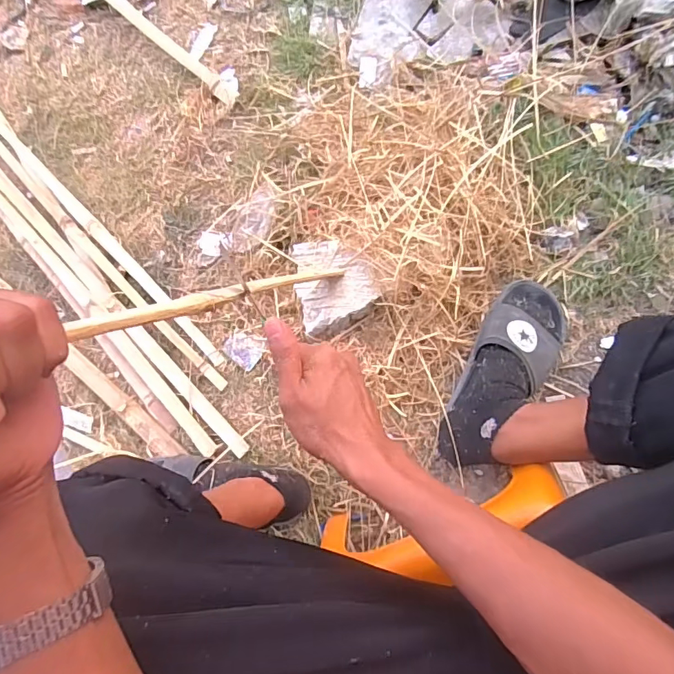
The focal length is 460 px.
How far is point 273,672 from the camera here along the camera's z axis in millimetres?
288

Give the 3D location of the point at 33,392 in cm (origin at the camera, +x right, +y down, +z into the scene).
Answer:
(-12.5, 2.3, 19.2)

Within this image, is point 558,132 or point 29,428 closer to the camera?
point 29,428

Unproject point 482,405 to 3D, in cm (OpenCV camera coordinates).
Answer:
(16.9, 8.0, 54.0)

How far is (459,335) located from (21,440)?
560 millimetres

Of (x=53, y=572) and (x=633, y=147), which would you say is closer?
(x=53, y=572)

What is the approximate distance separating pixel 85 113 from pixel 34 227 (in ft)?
0.734

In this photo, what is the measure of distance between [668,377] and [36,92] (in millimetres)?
1061

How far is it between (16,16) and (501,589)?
47.43 inches

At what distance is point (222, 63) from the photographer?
79.7cm

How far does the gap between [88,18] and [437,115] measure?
700mm

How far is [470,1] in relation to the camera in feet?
2.366

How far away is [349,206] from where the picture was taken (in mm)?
648

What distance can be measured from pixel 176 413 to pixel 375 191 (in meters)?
0.442

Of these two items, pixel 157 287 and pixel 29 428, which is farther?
pixel 157 287

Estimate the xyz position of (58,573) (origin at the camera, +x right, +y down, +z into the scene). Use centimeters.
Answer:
(-12.7, 10.8, 21.2)

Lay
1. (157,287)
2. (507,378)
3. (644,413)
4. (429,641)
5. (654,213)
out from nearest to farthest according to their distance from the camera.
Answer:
(429,641) → (644,413) → (507,378) → (654,213) → (157,287)

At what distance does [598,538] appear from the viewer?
1.115 ft

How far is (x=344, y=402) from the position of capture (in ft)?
1.106

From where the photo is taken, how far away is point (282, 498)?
0.573 m

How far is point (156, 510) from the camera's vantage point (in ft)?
1.054

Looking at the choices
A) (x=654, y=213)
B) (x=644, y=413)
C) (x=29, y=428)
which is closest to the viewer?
(x=29, y=428)

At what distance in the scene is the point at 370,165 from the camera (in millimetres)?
647
